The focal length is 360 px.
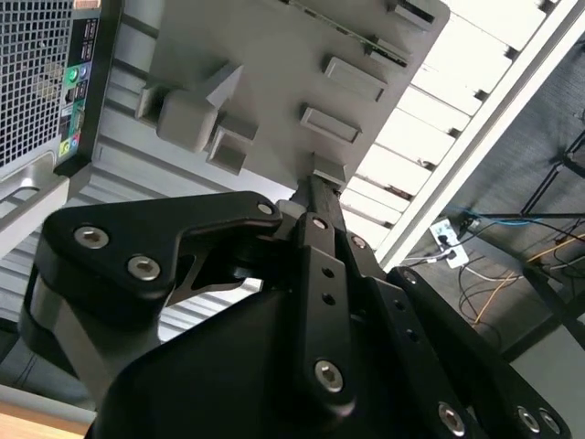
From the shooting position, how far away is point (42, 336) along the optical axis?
8.2 centimetres

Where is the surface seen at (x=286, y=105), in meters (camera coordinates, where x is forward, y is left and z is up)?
(0.337, 0.004, 0.103)

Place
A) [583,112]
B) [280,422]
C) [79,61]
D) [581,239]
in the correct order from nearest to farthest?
1. [280,422]
2. [79,61]
3. [583,112]
4. [581,239]

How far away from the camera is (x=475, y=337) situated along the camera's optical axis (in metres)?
0.105

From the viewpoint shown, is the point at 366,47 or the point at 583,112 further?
the point at 583,112

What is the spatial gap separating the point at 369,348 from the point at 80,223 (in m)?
0.072

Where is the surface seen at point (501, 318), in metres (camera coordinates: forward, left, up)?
(1.577, -0.924, -0.448)

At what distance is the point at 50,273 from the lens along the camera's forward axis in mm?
71

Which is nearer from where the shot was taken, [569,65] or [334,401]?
[334,401]

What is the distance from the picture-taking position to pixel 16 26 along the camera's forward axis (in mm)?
212

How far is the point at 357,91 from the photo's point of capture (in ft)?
1.053

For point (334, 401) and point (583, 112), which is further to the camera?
point (583, 112)

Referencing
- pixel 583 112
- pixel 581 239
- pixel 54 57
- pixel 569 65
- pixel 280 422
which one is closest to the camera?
pixel 280 422

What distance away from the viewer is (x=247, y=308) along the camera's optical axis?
0.083 metres

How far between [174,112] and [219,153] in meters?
0.136

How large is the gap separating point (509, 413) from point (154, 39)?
1.167ft

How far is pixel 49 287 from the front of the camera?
73 mm

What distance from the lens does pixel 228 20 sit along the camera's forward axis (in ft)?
0.995

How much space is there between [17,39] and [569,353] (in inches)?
73.97

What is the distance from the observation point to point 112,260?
0.072 m

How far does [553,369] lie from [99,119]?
183.0 centimetres

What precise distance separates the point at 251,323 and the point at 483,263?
5.128 ft

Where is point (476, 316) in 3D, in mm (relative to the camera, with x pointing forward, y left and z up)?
(1582, -817, -441)
